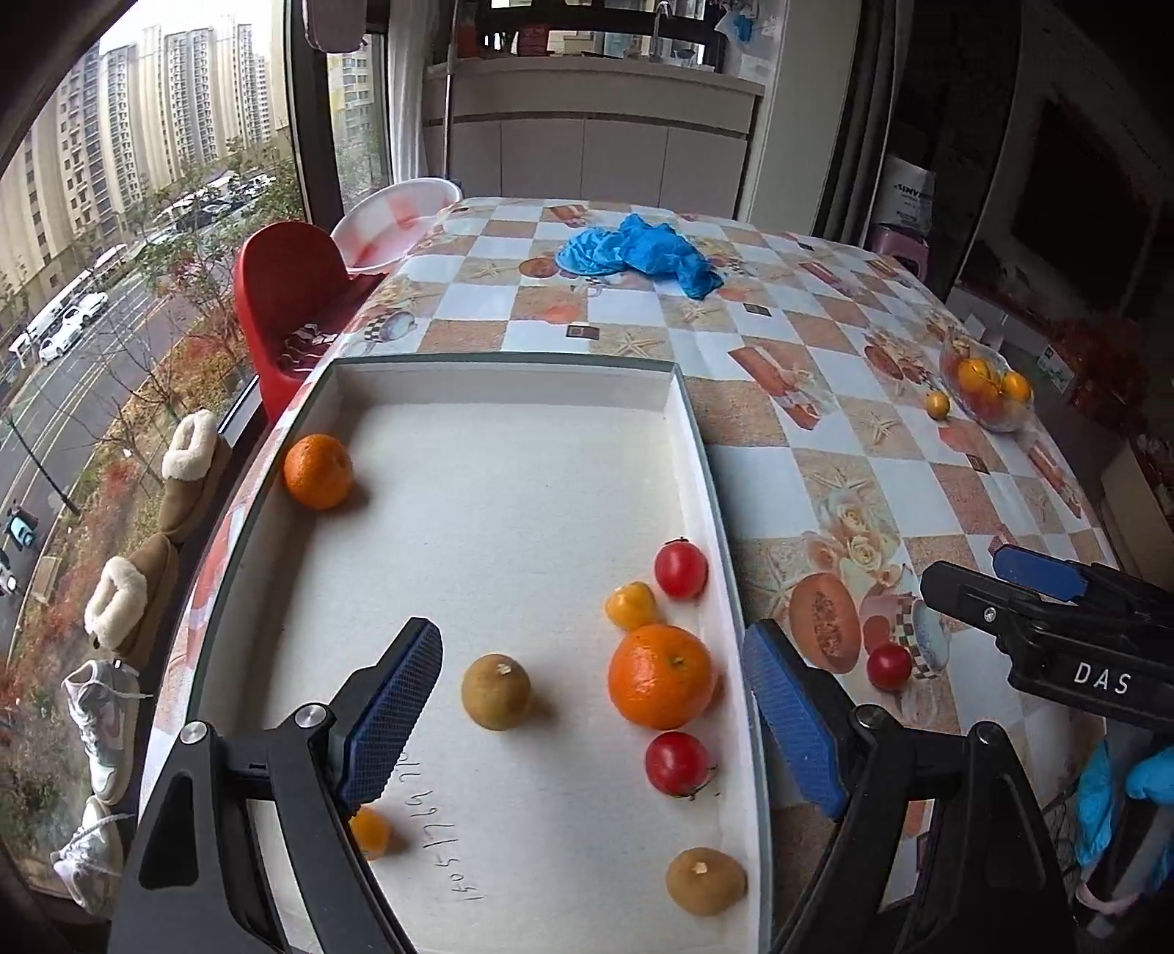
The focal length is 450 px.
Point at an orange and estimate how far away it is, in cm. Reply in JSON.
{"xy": [662, 671], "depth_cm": 14.2}
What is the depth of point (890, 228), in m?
1.241
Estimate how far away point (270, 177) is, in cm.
100.2
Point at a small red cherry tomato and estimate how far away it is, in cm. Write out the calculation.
Position in the image: (682, 568)
Endpoints: (662, 548), (700, 592)
Apparent span = √((700 − 662)² + (592 − 548)²) = 58 px
Physical span ≈ 2.5 cm
Depth = focal length × physical span ÷ apparent span = 450 × 2.5 ÷ 58 = 19.4 cm
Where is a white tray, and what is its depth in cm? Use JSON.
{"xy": [523, 485], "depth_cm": 22.7}
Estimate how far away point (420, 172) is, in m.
1.209
